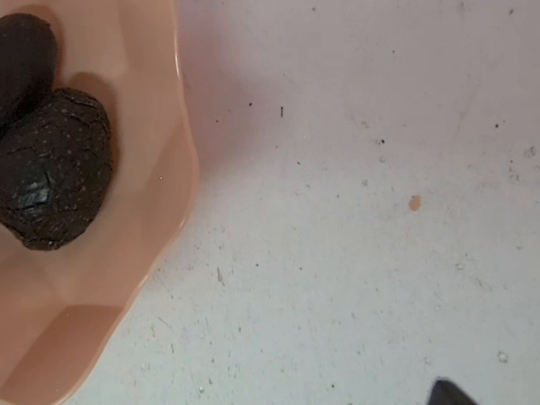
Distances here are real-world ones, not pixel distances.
Distance of the spot at (334, 140) relative to the spot at (359, 352)? Tell me briefly. About 0.103 metres apart.
Straight-line distance, the spot at (388, 161) to the spot at (269, 176)? Tell me briefly. Best guess: 0.065 metres.
Please determine how far apart the spot at (340, 298) and the spot at (104, 215) are. Tell me briefly. About 0.131 metres.
please estimate depth for the spot at (340, 298)
Tell me briefly. I'd estimate 0.269 metres.
Report the depth value at the spot at (104, 215). Tell me briefly. Estimated at 0.256 metres.
